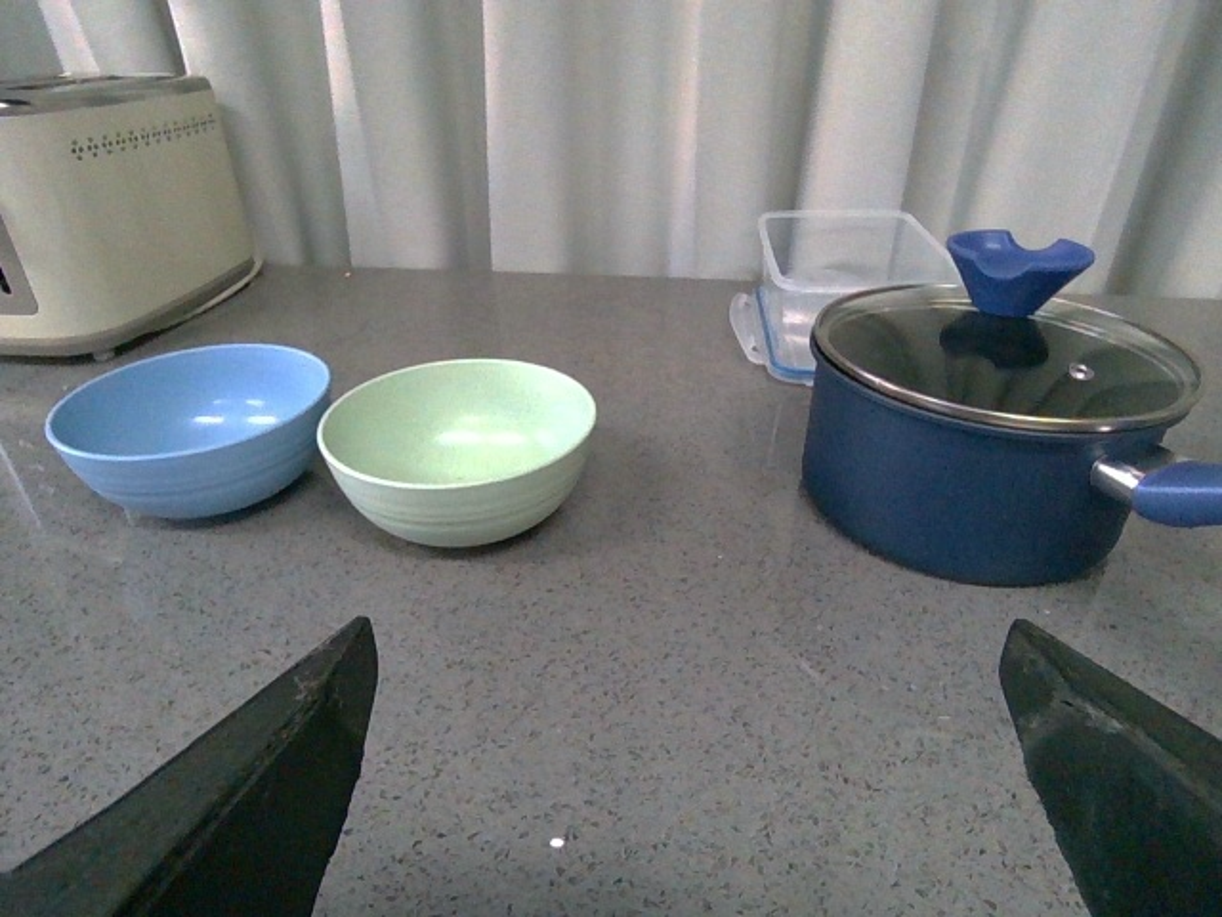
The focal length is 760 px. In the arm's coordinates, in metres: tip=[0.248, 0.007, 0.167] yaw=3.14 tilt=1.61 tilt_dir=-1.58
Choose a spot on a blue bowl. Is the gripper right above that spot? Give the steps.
Blue bowl: at (188, 434)
Going straight down, the gripper lands: below the image
Offset right in the image ≈ -0.260 m
Offset up in the image ≈ 0.321 m
Image right, in the arm's axes = (cos(yaw), sin(yaw)) = (cos(3.14), sin(3.14)) = (-1.000, 0.002)
Image up, in the arm's axes = (-sin(yaw), cos(yaw)) = (-0.002, -1.000)
Move = offset right × image right + offset up × image up = -0.260 × (-1.000, 0.002) + 0.321 × (-0.002, -1.000) = (0.259, -0.322) m
Target = tip + move = (0.248, 0.007) + (0.259, -0.322) = (0.507, -0.315) m
Distance to move = √(0.259² + (-0.322)²) = 0.413 m
Lined up (within 0.02 m)? 0.413 ≥ 0.02, so no
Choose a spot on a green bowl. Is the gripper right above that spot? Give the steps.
Green bowl: at (455, 453)
Going straight down, the gripper lands: below the image
Offset right in the image ≈ -0.101 m
Offset up in the image ≈ 0.307 m
Image right, in the arm's axes = (cos(yaw), sin(yaw)) = (cos(3.14), sin(3.14)) = (-1.000, 0.002)
Image up, in the arm's axes = (-sin(yaw), cos(yaw)) = (-0.002, -1.000)
Move = offset right × image right + offset up × image up = -0.101 × (-1.000, 0.002) + 0.307 × (-0.002, -1.000) = (0.100, -0.307) m
Target = tip + move = (0.248, 0.007) + (0.100, -0.307) = (0.348, -0.300) m
Distance to move = √(0.100² + (-0.307)²) = 0.323 m
Lined up (within 0.02 m)? 0.323 ≥ 0.02, so no
